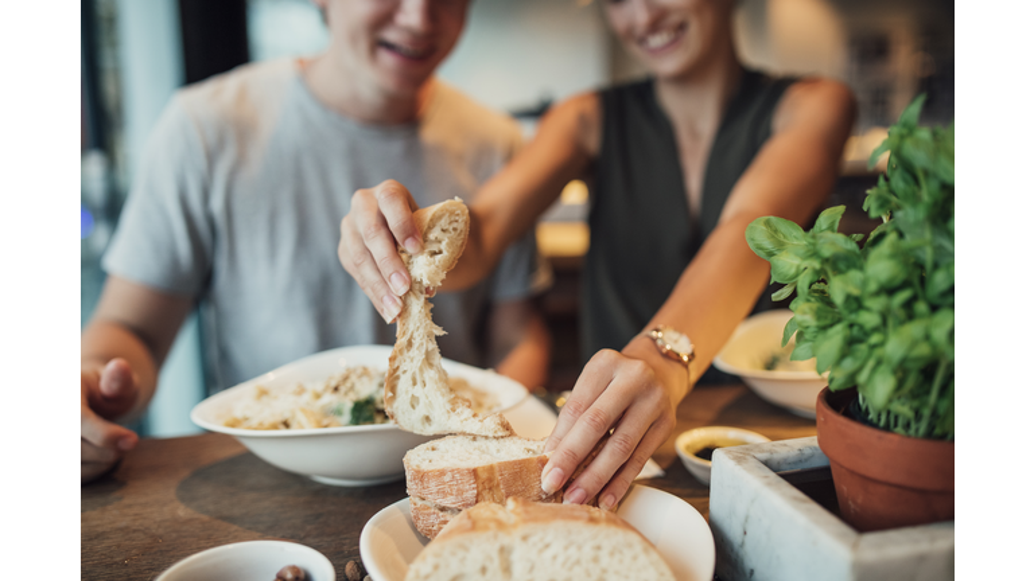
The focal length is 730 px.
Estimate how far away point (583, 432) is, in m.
0.443
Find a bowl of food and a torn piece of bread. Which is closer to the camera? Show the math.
Bowl of food: at (338, 413), depth ≈ 56.1 cm
Torn piece of bread: at (419, 342), depth ≈ 50.0 cm
Compare the depths: 50.0 < 56.1
Answer: torn piece of bread
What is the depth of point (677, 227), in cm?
90.2
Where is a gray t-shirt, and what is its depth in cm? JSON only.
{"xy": [288, 209], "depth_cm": 92.4}
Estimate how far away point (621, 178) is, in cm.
94.5
